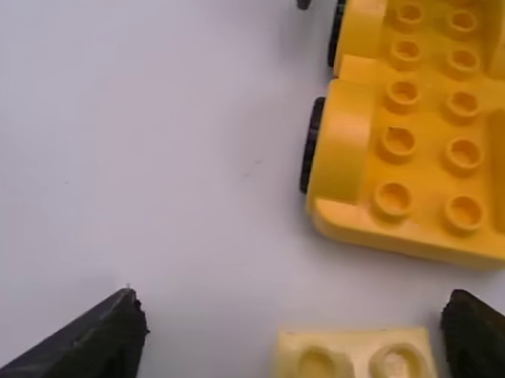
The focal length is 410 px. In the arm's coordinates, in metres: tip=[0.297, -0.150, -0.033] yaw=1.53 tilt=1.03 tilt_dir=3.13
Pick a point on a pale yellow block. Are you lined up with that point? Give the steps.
Pale yellow block: at (361, 371)
Spot straight below the gripper: (290, 321)
Offset right in the image ≈ 0.015 m
Offset up in the image ≈ -0.013 m
Image right, in the arm's axes = (cos(yaw), sin(yaw)) = (cos(1.53), sin(1.53)) = (0.041, 0.999)
Image up, in the arm's axes = (-sin(yaw), cos(yaw)) = (-0.999, 0.041)
Move = offset right · image right + offset up · image up = 0.015 · (0.041, 0.999) + (-0.013) · (-0.999, 0.041) = (0.014, 0.014) m
Target = tip + move = (0.297, -0.150) + (0.014, 0.014) = (0.311, -0.136) m
Distance to move = √(0.014² + 0.014²) = 0.01980 m
Lined up (within 0.02 m)? 0.01980 < 0.02, so yes
